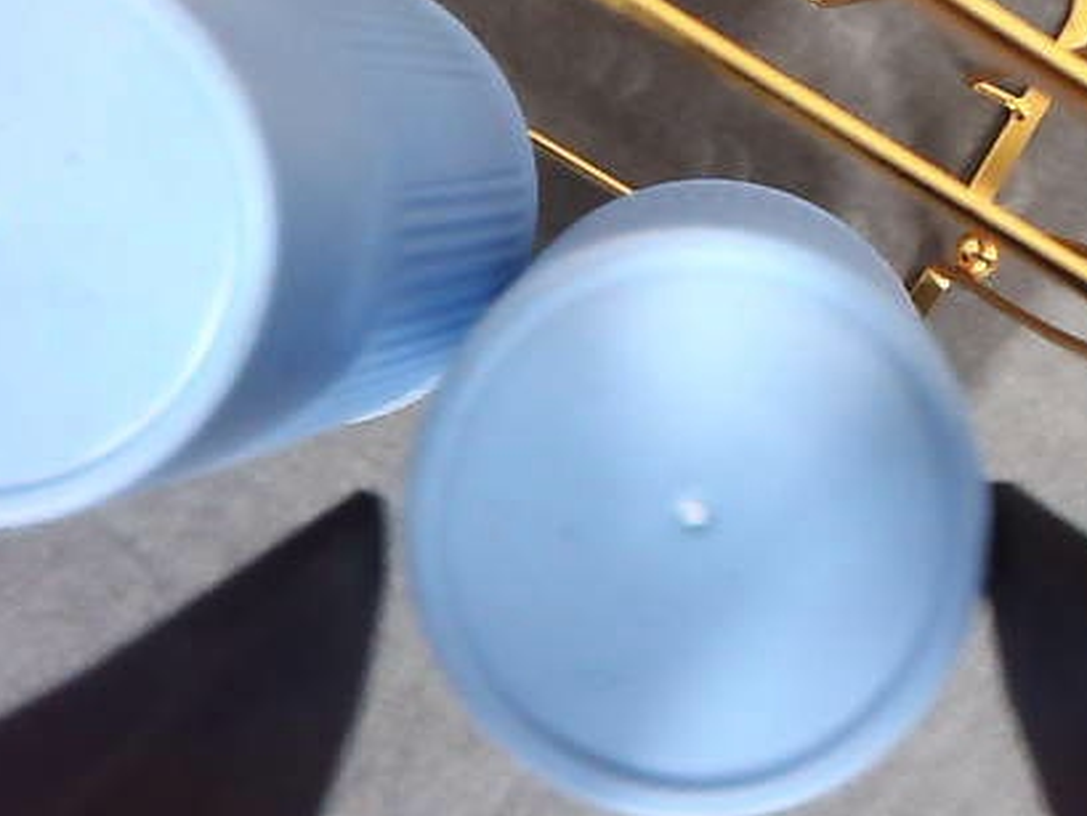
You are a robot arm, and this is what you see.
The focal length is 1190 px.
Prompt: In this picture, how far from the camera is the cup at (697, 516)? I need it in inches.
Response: 4.5 inches

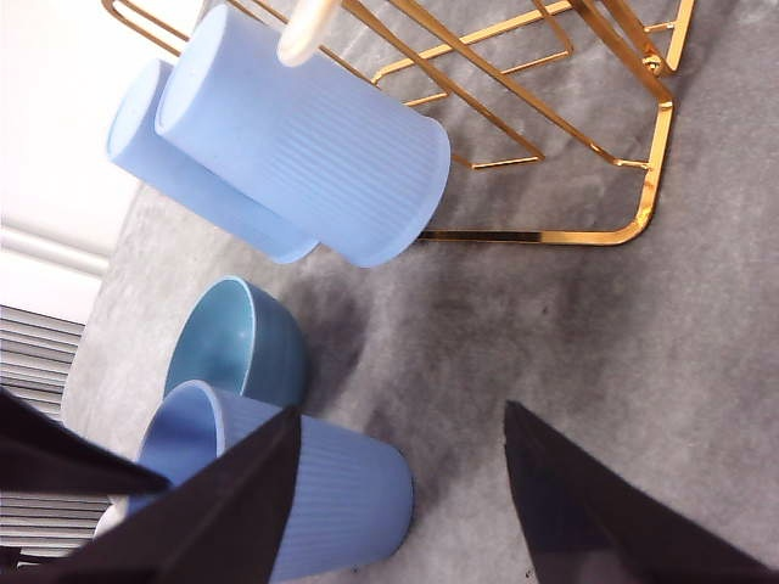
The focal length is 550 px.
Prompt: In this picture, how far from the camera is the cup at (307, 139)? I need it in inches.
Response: 8.4 inches

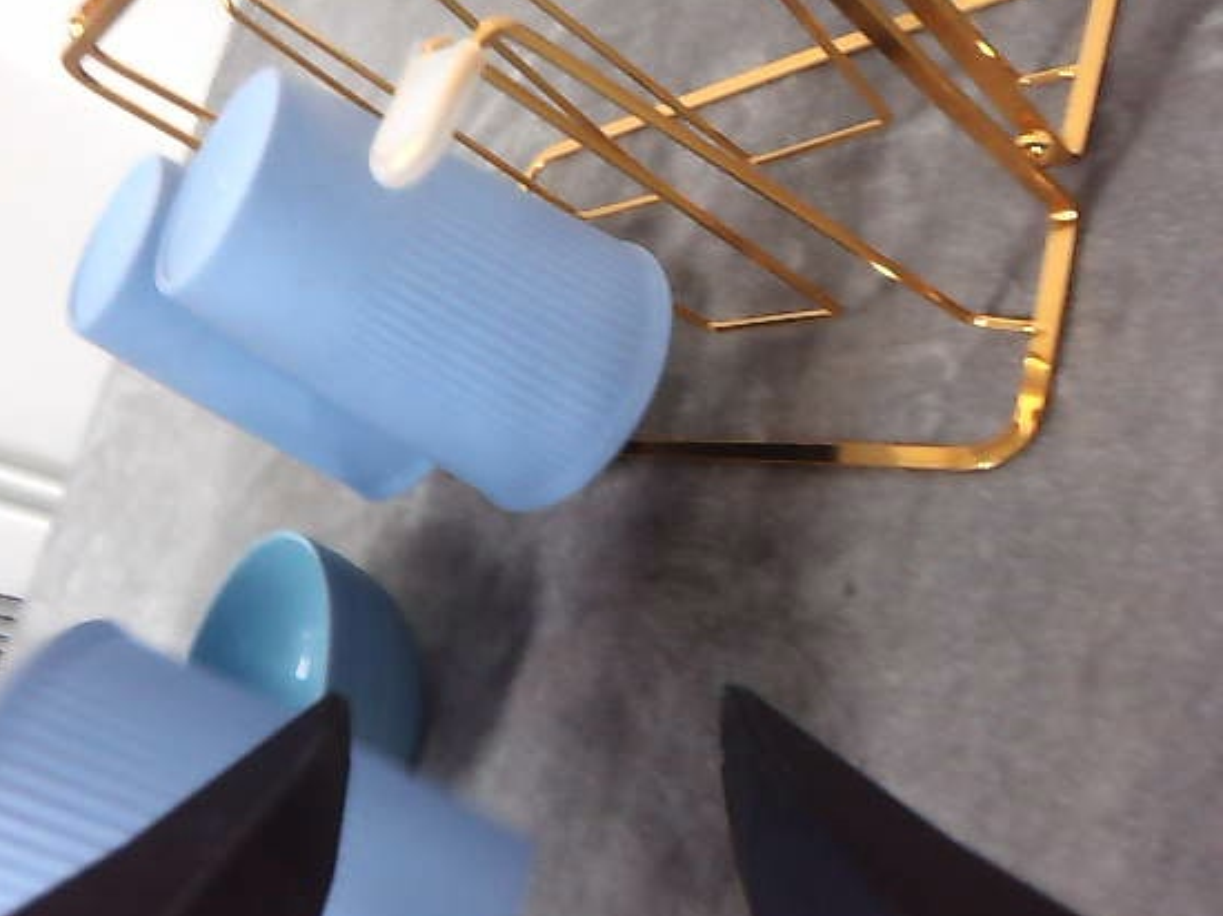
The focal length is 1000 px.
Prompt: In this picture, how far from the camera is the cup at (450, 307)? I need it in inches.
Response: 8.9 inches

